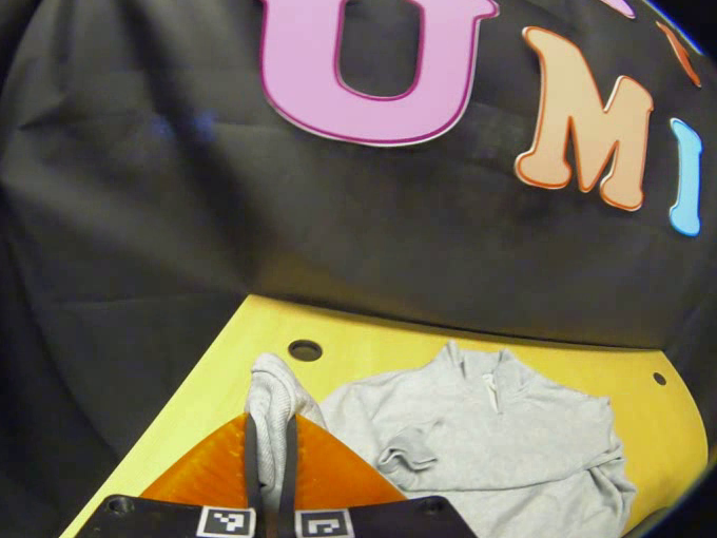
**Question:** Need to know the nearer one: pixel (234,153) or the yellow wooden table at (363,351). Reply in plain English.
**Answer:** Pixel (234,153) is nearer the lens.

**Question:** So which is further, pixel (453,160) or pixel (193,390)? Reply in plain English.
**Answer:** Pixel (453,160), I'd say.

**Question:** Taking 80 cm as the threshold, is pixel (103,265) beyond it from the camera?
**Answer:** No

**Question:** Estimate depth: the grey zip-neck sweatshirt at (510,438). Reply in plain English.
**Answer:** 33.8 cm.

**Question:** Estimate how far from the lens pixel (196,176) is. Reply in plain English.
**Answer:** Its depth is about 43.1 cm.

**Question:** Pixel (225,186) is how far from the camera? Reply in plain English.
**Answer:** Around 44.5 cm.

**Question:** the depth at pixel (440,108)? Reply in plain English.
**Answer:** Depth: 39.9 cm.

